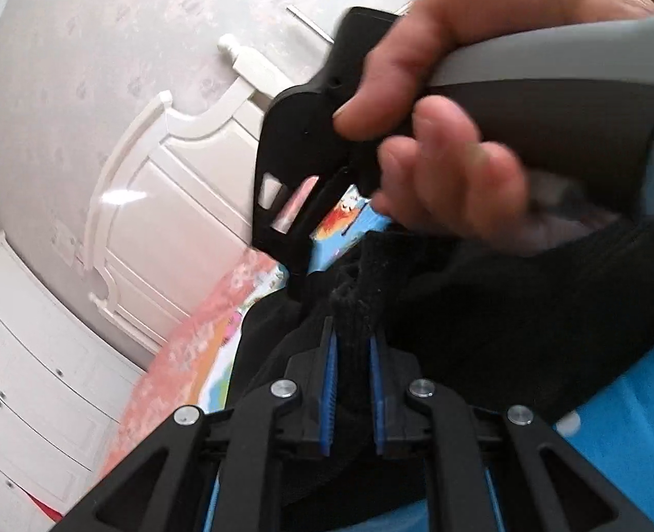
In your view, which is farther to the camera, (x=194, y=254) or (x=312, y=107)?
(x=194, y=254)

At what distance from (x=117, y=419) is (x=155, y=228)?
1258mm

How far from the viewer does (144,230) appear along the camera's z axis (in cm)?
116.5

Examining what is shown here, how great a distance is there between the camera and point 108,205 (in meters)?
1.104

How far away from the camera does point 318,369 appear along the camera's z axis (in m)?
0.098

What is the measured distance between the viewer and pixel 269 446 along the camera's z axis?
6.5 cm

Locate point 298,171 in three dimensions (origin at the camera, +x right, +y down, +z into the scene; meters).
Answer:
(-0.015, -0.049, 0.161)

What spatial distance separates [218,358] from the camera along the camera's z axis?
620mm

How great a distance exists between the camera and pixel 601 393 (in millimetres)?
95

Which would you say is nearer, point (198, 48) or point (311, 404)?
point (311, 404)

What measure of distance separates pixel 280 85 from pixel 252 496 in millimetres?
944

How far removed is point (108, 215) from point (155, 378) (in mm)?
722

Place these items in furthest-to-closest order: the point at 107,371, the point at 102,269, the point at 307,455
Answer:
1. the point at 107,371
2. the point at 102,269
3. the point at 307,455

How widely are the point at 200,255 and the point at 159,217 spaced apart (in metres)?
0.227

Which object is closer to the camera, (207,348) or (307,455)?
(307,455)

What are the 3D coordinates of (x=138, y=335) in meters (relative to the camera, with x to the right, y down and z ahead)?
(-1.078, 0.399, 1.552)

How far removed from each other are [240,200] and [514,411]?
1079 mm

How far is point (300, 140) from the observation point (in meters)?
0.151

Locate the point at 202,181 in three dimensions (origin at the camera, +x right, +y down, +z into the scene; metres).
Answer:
(-0.435, -0.285, 1.020)

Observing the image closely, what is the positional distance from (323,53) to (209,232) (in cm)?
74.3

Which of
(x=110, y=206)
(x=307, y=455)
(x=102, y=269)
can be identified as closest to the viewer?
(x=307, y=455)

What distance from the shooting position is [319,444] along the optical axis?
71mm

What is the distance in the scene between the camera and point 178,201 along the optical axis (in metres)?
1.075
